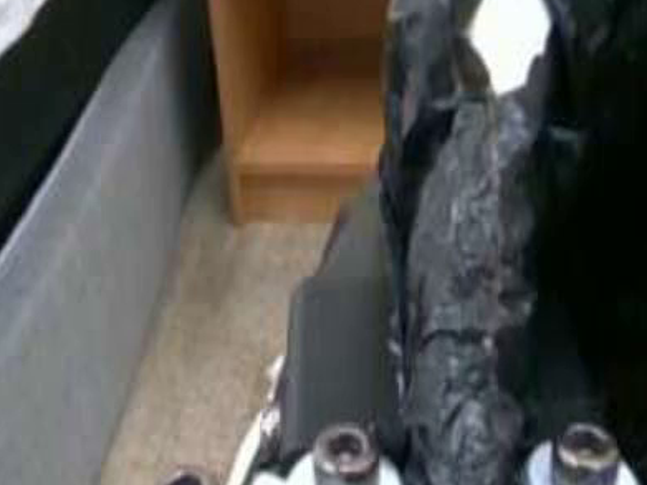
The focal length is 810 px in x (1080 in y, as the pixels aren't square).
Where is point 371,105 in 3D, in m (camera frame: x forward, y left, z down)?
(1.054, -0.064, -0.133)

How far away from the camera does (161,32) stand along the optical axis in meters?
0.948

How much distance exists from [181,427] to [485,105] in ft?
2.308

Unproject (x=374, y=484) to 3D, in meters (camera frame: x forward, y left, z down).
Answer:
(0.097, -0.006, 0.022)

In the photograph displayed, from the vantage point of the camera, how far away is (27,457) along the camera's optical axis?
1.996 ft

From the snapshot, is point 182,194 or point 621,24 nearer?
point 621,24

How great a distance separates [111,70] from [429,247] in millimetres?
811

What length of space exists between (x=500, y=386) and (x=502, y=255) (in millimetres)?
13

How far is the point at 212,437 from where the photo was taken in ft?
2.511

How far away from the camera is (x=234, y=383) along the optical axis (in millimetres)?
822

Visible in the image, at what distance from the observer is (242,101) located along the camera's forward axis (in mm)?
983

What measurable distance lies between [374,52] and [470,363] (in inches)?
42.93

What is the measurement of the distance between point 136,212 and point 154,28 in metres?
0.196

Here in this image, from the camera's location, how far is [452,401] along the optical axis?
9.9cm

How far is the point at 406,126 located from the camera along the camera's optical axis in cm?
11.9

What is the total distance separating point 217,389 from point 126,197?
0.170m

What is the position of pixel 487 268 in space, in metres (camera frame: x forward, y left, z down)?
(0.103, -0.021, 0.003)

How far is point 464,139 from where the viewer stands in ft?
0.366

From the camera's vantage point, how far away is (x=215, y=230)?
1009 mm
